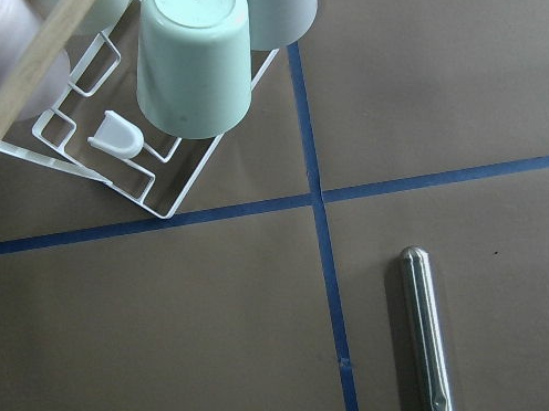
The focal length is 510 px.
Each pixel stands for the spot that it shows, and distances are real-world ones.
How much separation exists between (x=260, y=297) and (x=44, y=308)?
0.566 ft

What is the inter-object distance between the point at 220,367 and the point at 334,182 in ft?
0.569

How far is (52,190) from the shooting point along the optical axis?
0.420m

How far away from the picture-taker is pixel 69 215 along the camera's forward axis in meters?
0.419

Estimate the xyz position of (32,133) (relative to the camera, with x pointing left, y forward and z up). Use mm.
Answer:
(196, 418, 59)

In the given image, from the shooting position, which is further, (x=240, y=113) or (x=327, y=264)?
(x=327, y=264)

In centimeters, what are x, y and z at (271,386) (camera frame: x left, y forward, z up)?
(0.2, 41.1, -14.3)

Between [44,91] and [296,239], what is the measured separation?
0.695 ft

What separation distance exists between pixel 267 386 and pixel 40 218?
227 millimetres

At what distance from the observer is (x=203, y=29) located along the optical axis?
264 millimetres

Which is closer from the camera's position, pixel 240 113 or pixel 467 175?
pixel 240 113

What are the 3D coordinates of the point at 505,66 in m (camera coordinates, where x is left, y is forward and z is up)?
(-0.191, 0.422, 0.115)

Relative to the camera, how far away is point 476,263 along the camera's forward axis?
0.414m

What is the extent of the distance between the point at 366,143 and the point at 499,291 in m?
0.160

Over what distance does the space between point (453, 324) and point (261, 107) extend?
0.766 ft

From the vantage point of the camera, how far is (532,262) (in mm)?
414

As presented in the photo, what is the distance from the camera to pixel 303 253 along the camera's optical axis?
0.416m

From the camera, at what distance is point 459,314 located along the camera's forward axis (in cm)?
41.2

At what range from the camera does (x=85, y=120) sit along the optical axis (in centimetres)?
42.2

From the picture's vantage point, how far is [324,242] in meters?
0.416

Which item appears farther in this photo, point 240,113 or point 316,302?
point 316,302
